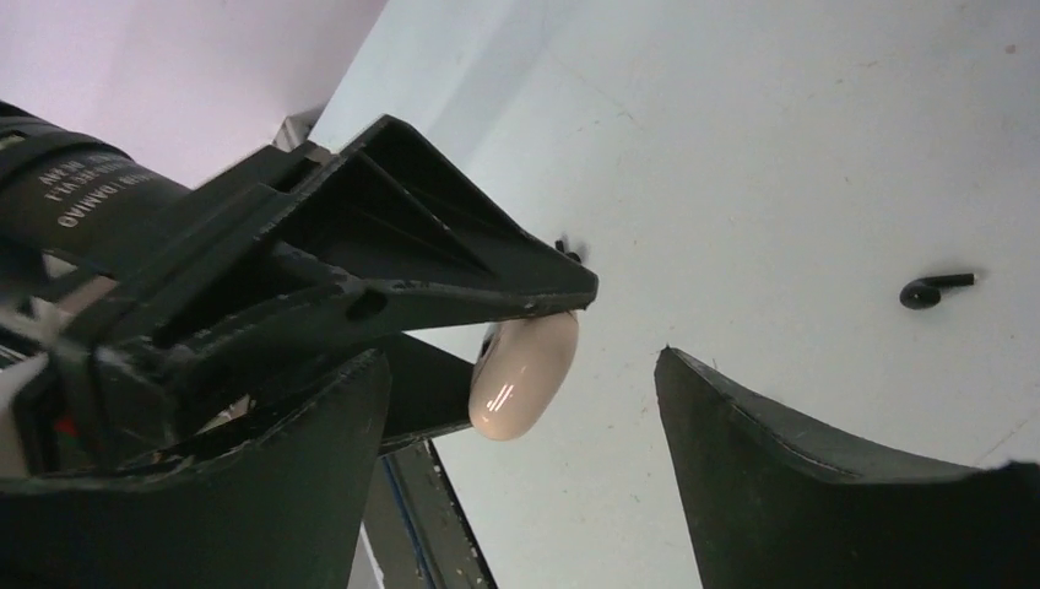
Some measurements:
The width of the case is 1.1 in.
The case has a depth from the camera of 6.3 in.
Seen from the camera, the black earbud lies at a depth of 10.0 in.
